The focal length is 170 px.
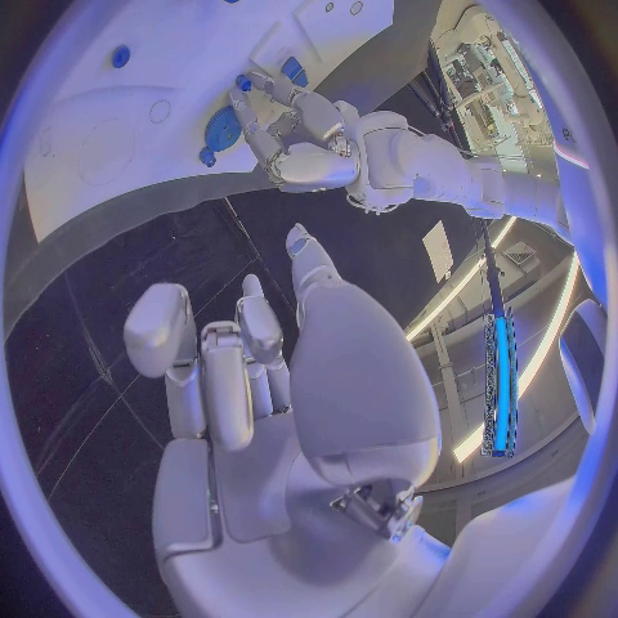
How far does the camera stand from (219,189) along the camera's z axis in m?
0.310

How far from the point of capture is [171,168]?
0.545 ft

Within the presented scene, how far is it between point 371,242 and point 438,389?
2.110 meters

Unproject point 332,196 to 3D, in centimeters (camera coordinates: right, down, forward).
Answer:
(15.1, -46.1, 82.4)

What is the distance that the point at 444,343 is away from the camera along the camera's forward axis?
83.41 inches

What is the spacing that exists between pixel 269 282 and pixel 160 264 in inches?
22.33

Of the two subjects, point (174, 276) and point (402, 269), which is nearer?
point (174, 276)

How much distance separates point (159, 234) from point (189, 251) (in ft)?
0.502

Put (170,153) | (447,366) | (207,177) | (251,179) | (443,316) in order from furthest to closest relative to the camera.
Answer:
1. (443,316)
2. (447,366)
3. (251,179)
4. (207,177)
5. (170,153)

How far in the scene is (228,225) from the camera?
2.727 feet

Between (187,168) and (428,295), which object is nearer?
(187,168)

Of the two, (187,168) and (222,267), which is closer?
(187,168)

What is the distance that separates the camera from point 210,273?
72.2 cm

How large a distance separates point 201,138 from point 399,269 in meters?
1.077

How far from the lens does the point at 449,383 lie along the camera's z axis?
151.2 centimetres

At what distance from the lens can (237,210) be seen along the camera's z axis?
0.844 meters

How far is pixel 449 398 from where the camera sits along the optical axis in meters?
1.398

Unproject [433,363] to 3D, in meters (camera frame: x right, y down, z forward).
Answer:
(1.839, 0.634, 2.025)

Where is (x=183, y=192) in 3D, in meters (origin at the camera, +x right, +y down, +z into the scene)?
(-0.199, -0.153, 0.225)

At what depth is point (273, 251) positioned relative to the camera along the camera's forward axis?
0.927 metres

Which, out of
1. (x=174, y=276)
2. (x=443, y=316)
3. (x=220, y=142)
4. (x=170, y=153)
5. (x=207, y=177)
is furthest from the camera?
(x=443, y=316)

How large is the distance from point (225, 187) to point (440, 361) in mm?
2555

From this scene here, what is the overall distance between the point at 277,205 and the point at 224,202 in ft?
0.968
